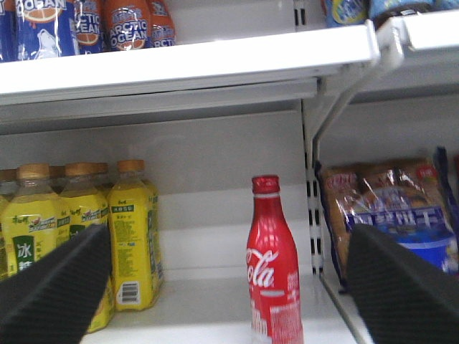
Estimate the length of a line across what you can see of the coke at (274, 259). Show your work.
True span ≈ 5.2 cm
Opposite edges: (246, 262), (297, 258)
Span in the image = √((297 − 246)² + (262 − 258)²) = 51 px
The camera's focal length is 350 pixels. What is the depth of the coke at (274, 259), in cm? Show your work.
Depth = focal length × true span / span in the image = 350 × 5.2 / 51 = 35.7 cm
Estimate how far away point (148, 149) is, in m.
0.627
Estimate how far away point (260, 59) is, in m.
0.281
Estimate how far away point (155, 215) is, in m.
0.600
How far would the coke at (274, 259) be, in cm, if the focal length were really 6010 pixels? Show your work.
Depth = focal length × true span / span in the image = 6010 × 5.2 / 51 = 612.8 cm
